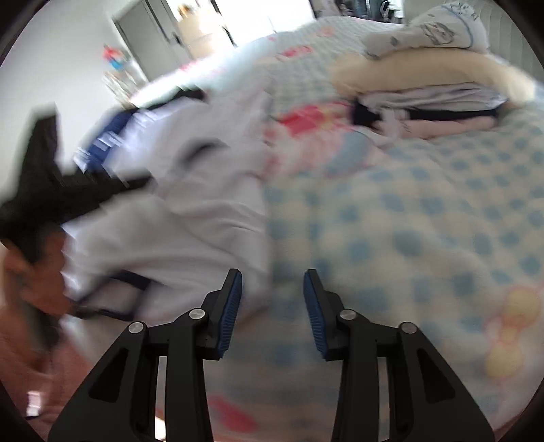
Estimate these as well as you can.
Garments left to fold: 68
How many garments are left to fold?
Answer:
68 garments
Depth of pixel (386, 75) minus depth of the bed @ (408, 221)? Round it. Answer in a sentence.
Answer:
Relative to the bed @ (408, 221), pixel (386, 75) is further back by 5 cm.
Farther one, pixel (334, 263) or pixel (115, 125)? Answer in a sentence.
Answer:
Given pixel (334, 263) and pixel (115, 125), the farther one from the lens is pixel (115, 125).
Find the distance between pixel (302, 182) and the camera. Round it. Answer in a sentence.
Answer:
Pixel (302, 182) sits 17 cm from the camera.
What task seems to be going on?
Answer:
Clothes seem to be getting handled or folded on a bed.
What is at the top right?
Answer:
A stack of folded fabric items
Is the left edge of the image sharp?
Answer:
No, it's blurry
Length of the straight line joining the bed @ (408, 221) and pixel (115, 125)? Round it. Answer in a sentence.
Answer:
Taking depth into account, the bed @ (408, 221) and pixel (115, 125) are 68 cm apart.
